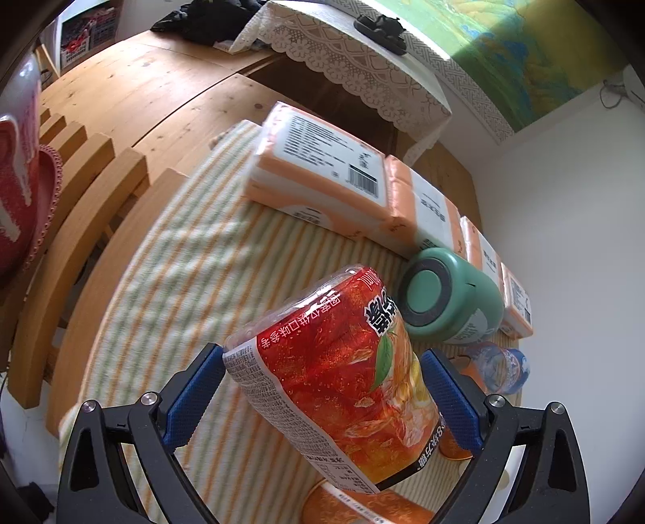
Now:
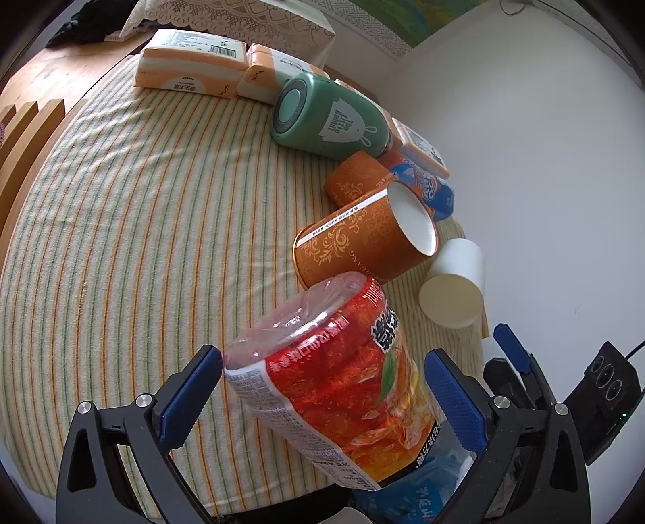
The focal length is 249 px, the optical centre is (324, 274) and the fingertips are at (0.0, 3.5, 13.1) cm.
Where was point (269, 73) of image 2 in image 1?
[410, 228]
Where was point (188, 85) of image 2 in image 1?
[312, 217]
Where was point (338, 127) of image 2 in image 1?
[463, 337]
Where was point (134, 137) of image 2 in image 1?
[240, 297]
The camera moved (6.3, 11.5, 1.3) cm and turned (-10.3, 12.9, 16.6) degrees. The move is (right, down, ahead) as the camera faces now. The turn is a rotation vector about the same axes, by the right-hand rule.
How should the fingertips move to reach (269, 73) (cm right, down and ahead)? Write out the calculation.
Same point in image 1: (410, 228)
Lens distortion: too large to triangulate
Depth ≈ 18.2 cm
Right of the camera ≈ -5.5 cm
Down from the camera ≈ -20.0 cm
Offset = (right, down, depth) − fingertips = (-5.5, -20.0, 18.2) − (0.0, 3.5, 13.1) = (-5.5, -23.5, 5.1) cm
Would the fingertips close on that exact spot? no
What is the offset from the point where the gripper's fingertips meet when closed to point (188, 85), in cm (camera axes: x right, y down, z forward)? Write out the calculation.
Same point in image 1: (312, 217)
Lens distortion: too large to triangulate
Depth ≈ 15.9 cm
Right of the camera ≈ -12.9 cm
Down from the camera ≈ -18.1 cm
Offset = (right, down, depth) − fingertips = (-12.9, -18.1, 15.9) − (0.0, 3.5, 13.1) = (-12.9, -21.6, 2.8) cm
Would the fingertips close on that exact spot? no
